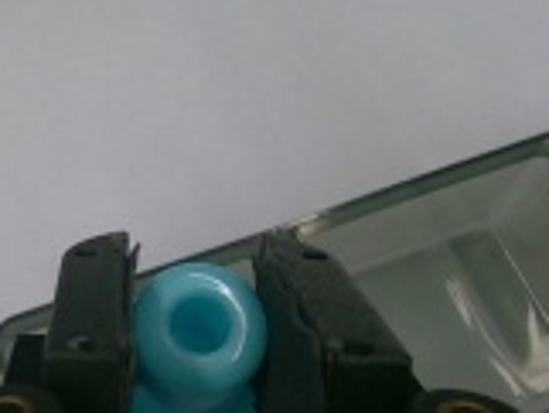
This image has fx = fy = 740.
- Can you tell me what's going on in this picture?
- A dark two-fingered gripper has a shiny light-blue ring-shaped object between its jaws, with a clear, greyish container behind it and a plain pale surface beyond.
- Given the little blue bead at pixel <192, 349> and the spot at <1, 298>, return the one closer to the camera. Reply in plain English.
- When the little blue bead at pixel <192, 349> and the spot at <1, 298> are compared by distance to the camera, the closer is the little blue bead at pixel <192, 349>.
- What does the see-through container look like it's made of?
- Clear plastic or glass
- Am I right that the spot at <69, 226> is closer to the camera than the spot at <492, 134>, or not?
- Yep
- Given 19 inches, is the spot at <547, 29> nearer the camera than that?
- Yep
- Compute the depth of the spot at <148, 114> in camera coordinates. Use inches. Reply in plain English.
- From the lens, the spot at <148, 114> is about 8.4 inches away.
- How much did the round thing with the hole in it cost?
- The photo gives no way to tell its price.
